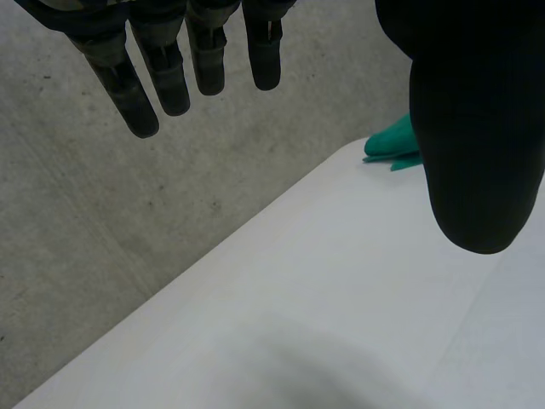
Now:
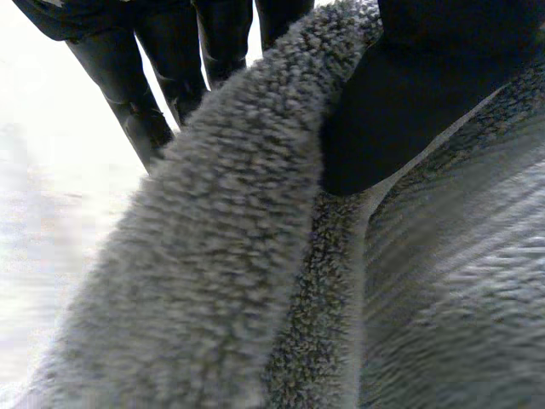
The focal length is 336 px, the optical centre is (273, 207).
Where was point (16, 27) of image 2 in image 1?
out of view
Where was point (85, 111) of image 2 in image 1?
out of view
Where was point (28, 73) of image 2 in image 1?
out of view
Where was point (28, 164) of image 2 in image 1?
out of view
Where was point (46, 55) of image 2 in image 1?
out of view
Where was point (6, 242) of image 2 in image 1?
out of view
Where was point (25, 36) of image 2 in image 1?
out of view
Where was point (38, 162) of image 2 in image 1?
out of view
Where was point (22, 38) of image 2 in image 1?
out of view
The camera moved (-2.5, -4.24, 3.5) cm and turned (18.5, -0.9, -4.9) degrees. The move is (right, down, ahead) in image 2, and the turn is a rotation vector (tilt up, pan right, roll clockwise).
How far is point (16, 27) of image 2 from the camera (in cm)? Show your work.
Match in image 1: out of view, so can't triangulate
Depth by eye ~ 59.1 cm
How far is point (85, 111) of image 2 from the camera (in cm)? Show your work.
Match in image 1: out of view, so can't triangulate
Depth by eye ~ 62.2 cm
